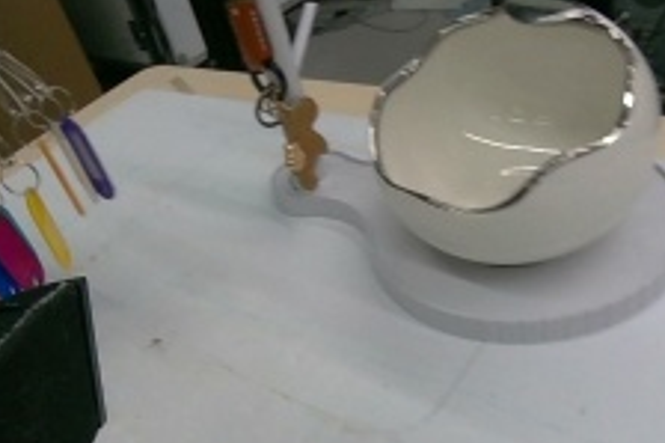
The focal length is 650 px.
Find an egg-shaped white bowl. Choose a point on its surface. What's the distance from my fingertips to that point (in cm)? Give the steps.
Where the fingertips would meet: at (386, 313), depth ≈ 11.2 cm
Egg-shaped white bowl: at (515, 144), depth ≈ 36.1 cm
Ahead = object depth − fingertip depth = 36.1 − 11.2 = 24.9 cm
Right of the fingertips ≈ 9.2 cm
Down from the fingertips ≈ -8.0 cm
Straight-line distance = √(ahead² + right² + down²) = √(24.9² + 9.2² + (-8.0)²) = 27.7 cm
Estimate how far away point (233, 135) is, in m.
0.534
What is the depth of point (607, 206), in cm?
27.6
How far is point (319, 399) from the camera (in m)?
0.307
